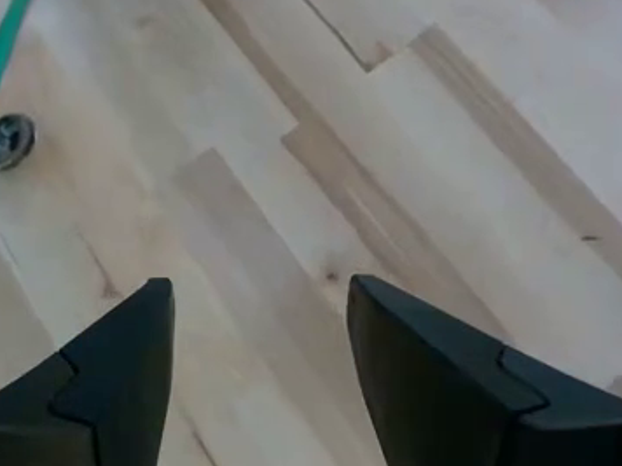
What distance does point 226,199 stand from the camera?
0.30 meters

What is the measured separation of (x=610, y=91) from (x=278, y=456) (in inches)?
9.40

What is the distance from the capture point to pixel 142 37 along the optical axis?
0.31 metres

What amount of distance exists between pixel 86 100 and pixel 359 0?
16.1 centimetres

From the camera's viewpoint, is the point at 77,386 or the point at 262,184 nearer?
the point at 77,386

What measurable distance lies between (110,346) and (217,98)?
0.25 meters

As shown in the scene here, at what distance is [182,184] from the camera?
11.88 inches

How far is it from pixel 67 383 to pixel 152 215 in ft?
0.81

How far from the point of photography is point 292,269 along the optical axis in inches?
11.59

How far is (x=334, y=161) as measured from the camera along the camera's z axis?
0.30 meters

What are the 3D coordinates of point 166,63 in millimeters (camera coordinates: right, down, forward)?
(-81, -95, 310)

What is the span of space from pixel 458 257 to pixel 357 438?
0.328 ft

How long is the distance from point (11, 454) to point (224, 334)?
0.844 ft

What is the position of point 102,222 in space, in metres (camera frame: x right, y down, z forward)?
(-0.115, -0.006, 0.301)

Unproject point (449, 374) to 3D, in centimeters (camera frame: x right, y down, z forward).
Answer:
(1.7, 1.7, 7.4)

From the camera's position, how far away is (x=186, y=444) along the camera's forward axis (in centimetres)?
28.7

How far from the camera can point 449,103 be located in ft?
0.98

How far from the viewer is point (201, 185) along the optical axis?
301 mm

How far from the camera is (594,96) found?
0.30 metres

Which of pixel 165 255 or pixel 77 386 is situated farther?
pixel 165 255
